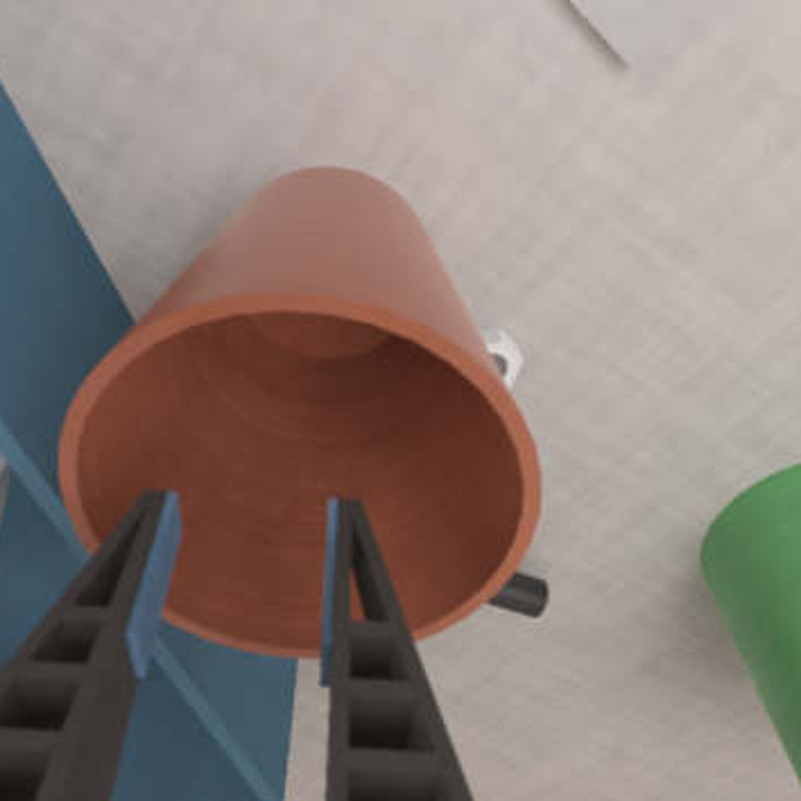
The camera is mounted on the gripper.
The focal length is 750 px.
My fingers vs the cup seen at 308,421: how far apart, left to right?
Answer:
right 4 millimetres
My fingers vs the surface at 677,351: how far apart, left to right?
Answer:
right 111 millimetres
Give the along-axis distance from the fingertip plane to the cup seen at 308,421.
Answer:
~72 millimetres
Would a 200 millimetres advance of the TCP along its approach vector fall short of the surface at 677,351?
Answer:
no
